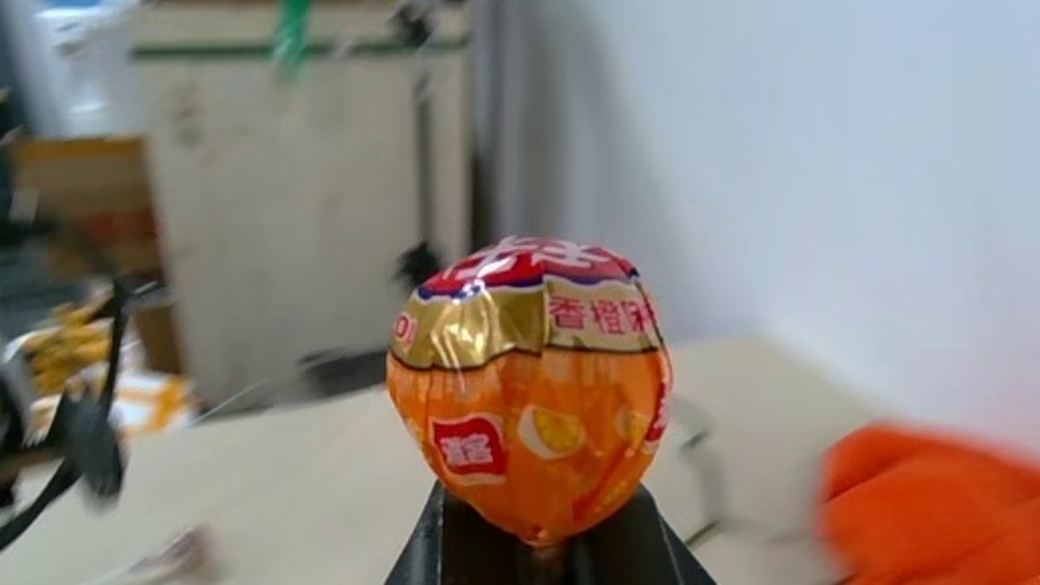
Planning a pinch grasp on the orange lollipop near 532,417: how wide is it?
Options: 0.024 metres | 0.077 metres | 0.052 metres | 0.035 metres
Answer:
0.024 metres
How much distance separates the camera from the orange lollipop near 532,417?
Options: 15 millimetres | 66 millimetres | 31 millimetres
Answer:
66 millimetres
